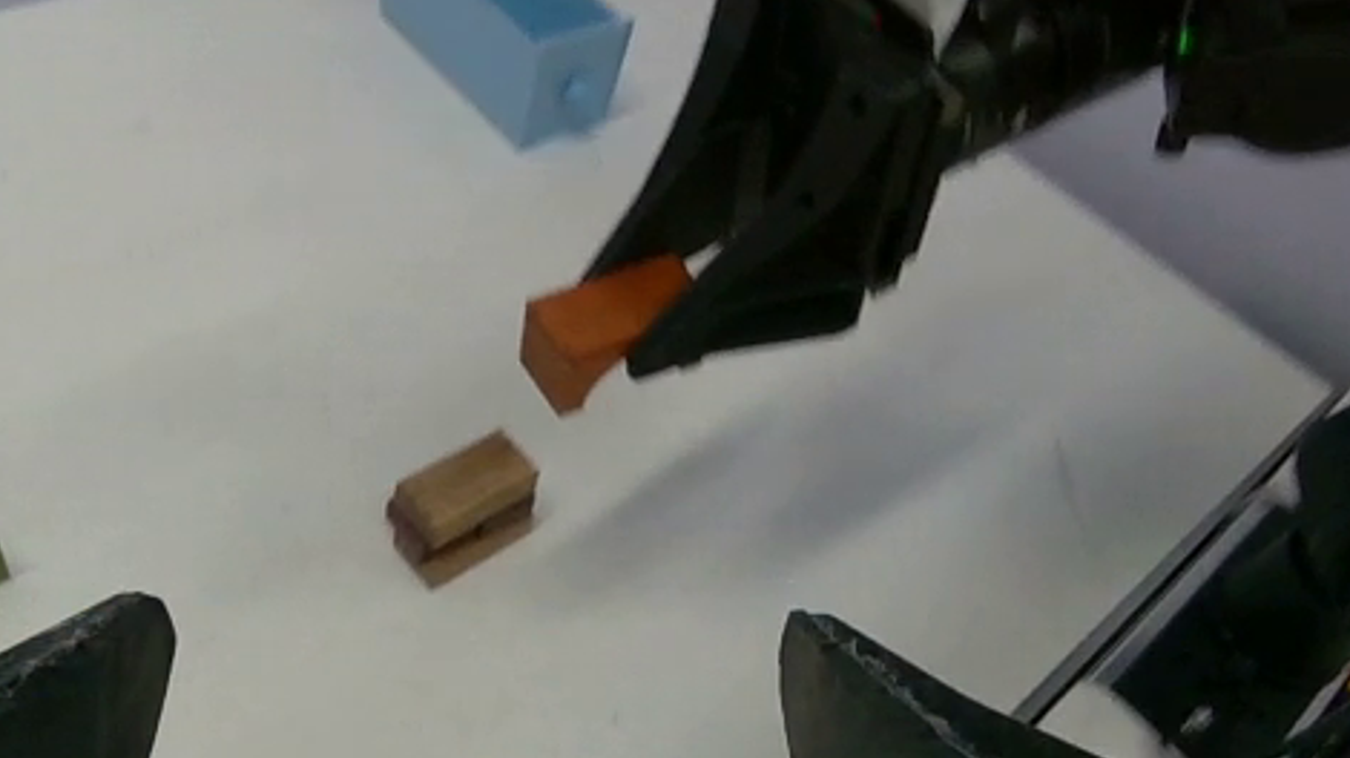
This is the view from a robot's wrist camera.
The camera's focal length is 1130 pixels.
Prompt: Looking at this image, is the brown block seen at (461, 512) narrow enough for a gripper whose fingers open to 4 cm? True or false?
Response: false

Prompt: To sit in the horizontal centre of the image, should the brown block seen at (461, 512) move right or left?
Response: right

